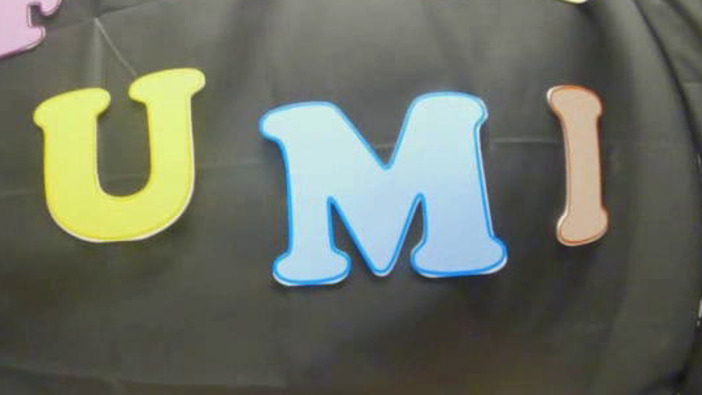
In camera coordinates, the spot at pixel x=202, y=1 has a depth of 79.3 centimetres.
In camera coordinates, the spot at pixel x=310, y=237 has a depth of 68.7 centimetres.
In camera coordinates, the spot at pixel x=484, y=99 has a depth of 74.4 centimetres.
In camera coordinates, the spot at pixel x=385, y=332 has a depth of 68.1 centimetres.
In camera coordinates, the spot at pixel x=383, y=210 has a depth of 69.1 centimetres.
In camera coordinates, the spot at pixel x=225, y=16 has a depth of 79.0 centimetres.
